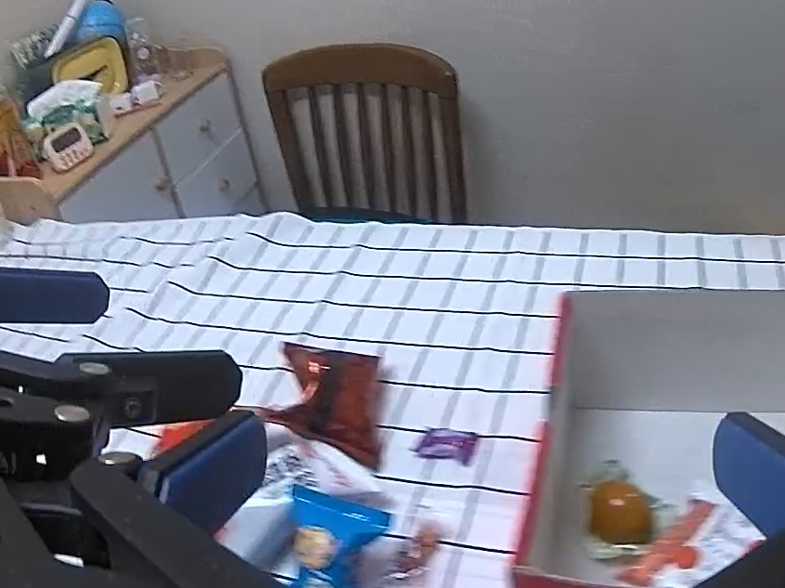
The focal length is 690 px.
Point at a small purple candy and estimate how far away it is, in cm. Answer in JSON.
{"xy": [445, 444], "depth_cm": 45.4}
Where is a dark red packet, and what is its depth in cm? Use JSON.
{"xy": [336, 398], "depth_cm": 45.3}
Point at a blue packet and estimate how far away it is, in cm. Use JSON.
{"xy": [327, 540], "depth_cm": 34.8}
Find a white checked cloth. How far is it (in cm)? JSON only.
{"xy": [471, 294], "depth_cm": 60.5}
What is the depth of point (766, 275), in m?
0.581
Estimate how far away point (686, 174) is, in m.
1.307
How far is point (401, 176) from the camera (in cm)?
132.9
